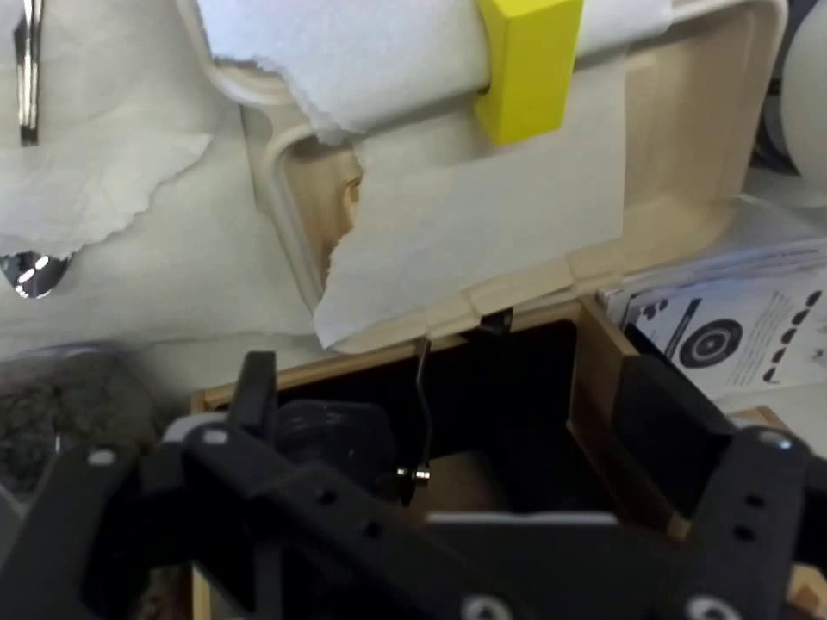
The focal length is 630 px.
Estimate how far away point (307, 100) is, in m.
0.246
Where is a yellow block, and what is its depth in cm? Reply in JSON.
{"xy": [532, 27], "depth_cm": 22.0}
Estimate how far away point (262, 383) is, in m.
0.138
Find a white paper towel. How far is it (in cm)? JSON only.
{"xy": [475, 209], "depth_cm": 28.2}
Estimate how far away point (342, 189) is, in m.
0.295
